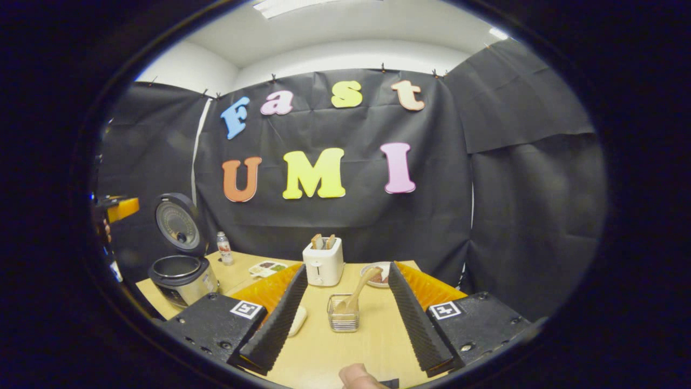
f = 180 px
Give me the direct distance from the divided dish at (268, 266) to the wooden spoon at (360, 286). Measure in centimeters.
Just about 53.9 cm.
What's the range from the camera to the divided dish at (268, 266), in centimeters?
I'd say 70.8 cm.
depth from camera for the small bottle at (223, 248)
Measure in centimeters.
63.9 cm from the camera.
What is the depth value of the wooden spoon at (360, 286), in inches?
The wooden spoon at (360, 286) sits about 15.0 in away.
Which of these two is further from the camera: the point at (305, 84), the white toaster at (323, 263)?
the point at (305, 84)
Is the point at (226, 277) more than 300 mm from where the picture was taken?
Yes
